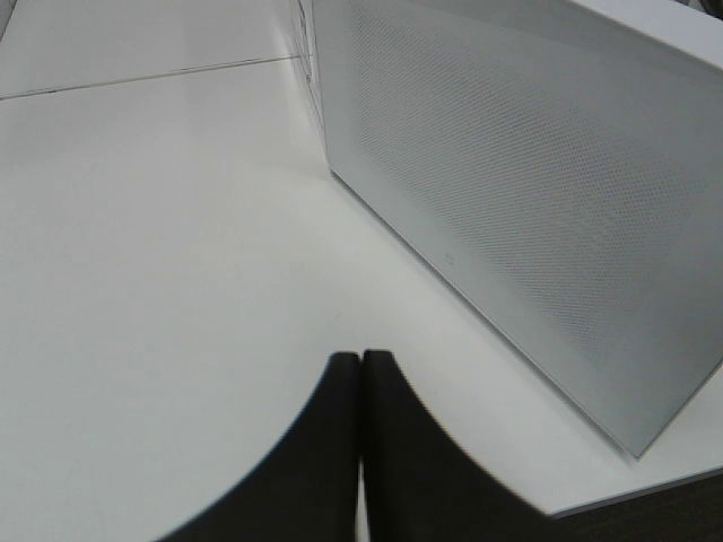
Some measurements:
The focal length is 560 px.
The distance from the camera to the surface at <592, 295> is 30 cm.
In the real scene, the surface at <419, 487> and the surface at <542, 407> are separated by 33 cm, point to point.
The distance between the lens and the surface at <207, 191> is 51 cm.
As the crow flies, the surface at <259, 97> to the surface at <691, 134> is 47 cm.
Taking depth into account, the surface at <592, 295> and the surface at <589, 460> are 12 cm apart.
The range from the camera to the surface at <542, 407> is 37 cm.
In camera coordinates, the surface at <419, 487> has a depth of 7 cm.
In this image, the depth of the surface at <589, 460> is roughly 34 cm.
